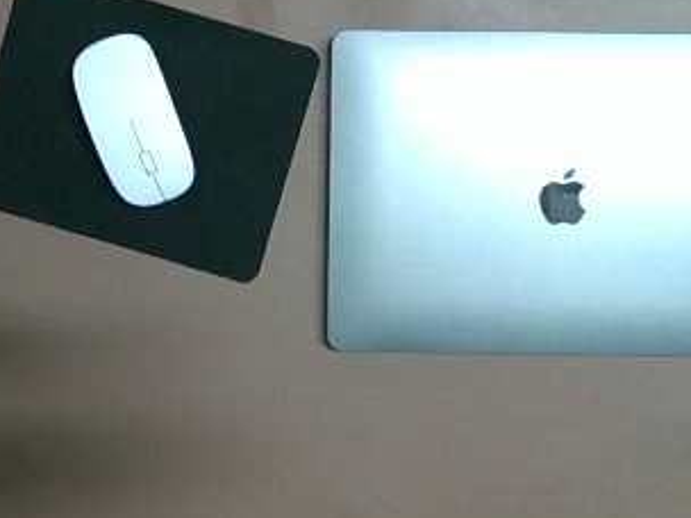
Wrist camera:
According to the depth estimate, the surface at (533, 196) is 0.589 metres from the camera.
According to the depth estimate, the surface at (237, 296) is 0.594 metres from the camera.
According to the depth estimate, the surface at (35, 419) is 0.595 metres from the camera.
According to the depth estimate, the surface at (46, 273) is 0.586 metres from the camera.
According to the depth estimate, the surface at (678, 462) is 0.618 metres from the camera.
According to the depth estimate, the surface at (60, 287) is 0.587 metres from the camera.
